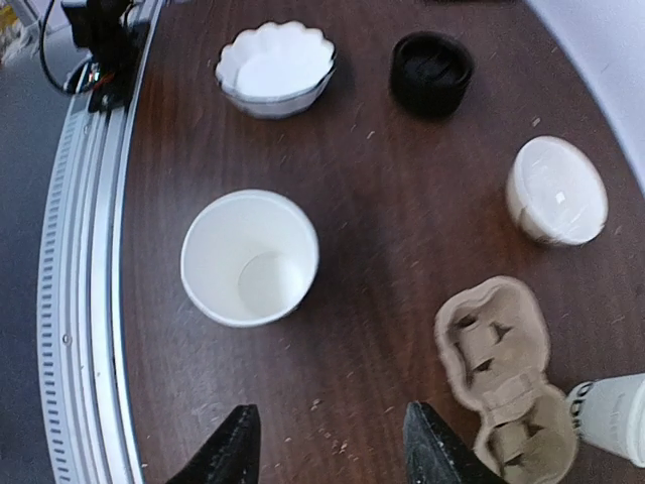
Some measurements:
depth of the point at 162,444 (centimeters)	26.2
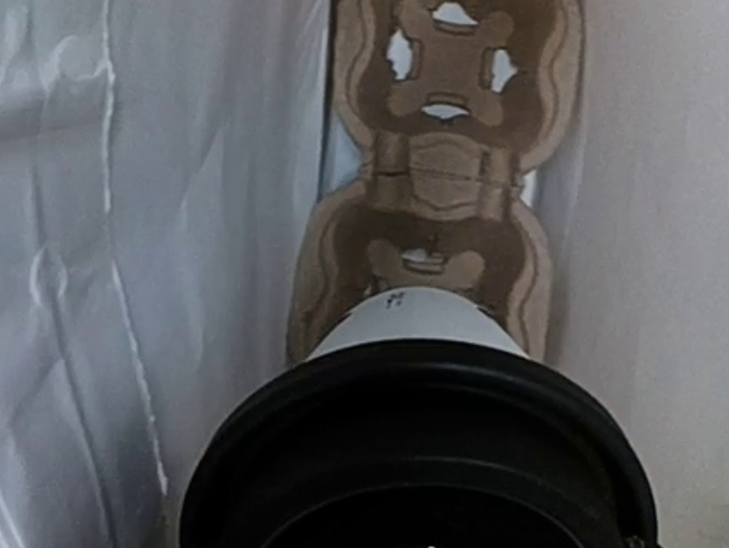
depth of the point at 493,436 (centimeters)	8.0
